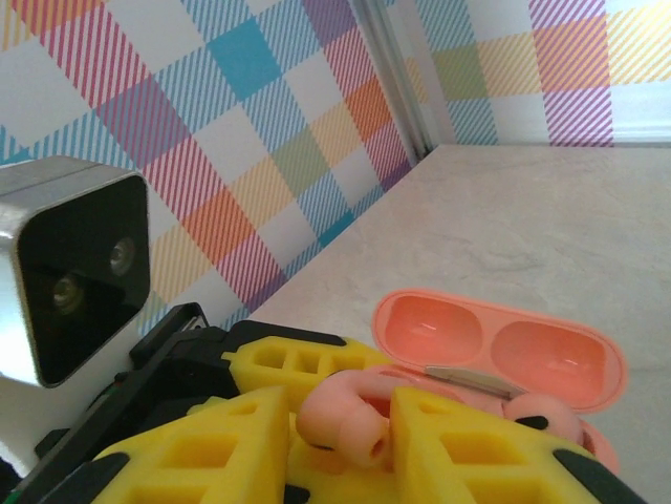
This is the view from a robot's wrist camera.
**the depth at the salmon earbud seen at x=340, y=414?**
Approximately 8.2 cm

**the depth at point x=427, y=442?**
Approximately 6.6 cm

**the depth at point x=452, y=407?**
Approximately 7.8 cm

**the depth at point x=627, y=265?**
Approximately 40.2 cm

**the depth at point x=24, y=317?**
Approximately 8.2 cm

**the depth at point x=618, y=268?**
Approximately 40.3 cm

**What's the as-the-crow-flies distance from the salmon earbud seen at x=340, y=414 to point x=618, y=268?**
Approximately 42.8 cm

